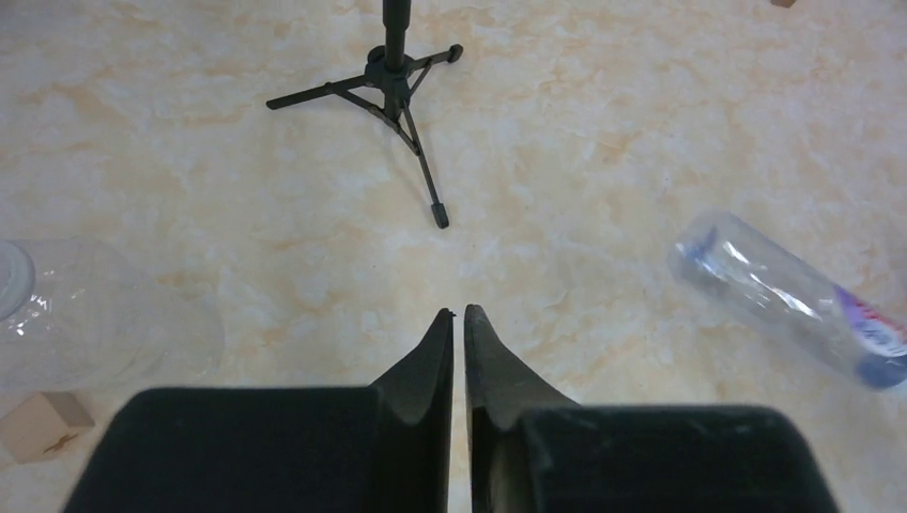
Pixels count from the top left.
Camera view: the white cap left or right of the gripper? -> left
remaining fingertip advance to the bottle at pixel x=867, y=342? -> about 6.3 centimetres
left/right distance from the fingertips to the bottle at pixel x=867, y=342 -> 25.5 centimetres to the right
